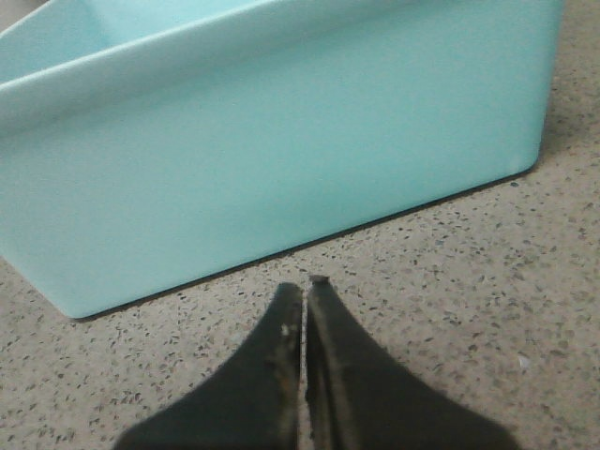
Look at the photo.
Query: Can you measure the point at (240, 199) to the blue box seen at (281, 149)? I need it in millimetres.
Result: 26 mm
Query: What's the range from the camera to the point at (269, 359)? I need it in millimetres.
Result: 76 mm
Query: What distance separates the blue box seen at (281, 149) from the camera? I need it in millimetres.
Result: 170 mm
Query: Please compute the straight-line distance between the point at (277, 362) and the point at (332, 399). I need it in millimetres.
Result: 12 mm
